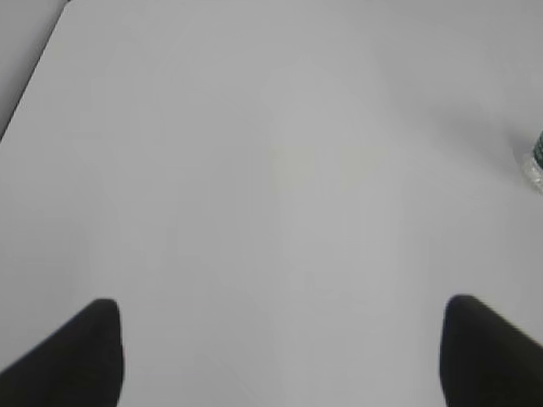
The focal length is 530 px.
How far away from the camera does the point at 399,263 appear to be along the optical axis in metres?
0.420

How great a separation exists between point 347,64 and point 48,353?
54.4 centimetres

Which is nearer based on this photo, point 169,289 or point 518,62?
point 169,289

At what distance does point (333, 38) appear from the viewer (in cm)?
62.5

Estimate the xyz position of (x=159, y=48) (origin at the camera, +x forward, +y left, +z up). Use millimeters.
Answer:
(625, 132, 184)

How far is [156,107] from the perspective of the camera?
0.555 meters

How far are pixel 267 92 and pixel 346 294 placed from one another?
25.5 centimetres

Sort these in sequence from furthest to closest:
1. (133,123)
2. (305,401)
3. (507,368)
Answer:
(133,123) → (305,401) → (507,368)

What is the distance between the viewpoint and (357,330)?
0.385 meters

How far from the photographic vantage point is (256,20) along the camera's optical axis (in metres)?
0.655

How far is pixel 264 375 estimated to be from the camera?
1.200 ft

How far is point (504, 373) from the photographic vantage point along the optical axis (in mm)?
89

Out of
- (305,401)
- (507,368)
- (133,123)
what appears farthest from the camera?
(133,123)

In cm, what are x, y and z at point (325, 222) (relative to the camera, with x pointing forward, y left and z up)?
(45.0, -4.6, -1.6)

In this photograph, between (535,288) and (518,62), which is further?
(518,62)

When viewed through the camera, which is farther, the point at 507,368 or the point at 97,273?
the point at 97,273

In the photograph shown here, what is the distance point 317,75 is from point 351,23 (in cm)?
11.1

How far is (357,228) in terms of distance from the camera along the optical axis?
1.456 ft

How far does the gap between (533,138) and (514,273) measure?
16.2cm

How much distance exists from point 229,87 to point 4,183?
9.43 inches

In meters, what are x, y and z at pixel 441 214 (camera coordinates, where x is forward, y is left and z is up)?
(0.451, -0.144, -0.009)

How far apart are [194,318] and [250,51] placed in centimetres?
34.3

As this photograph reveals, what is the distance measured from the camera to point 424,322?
388mm
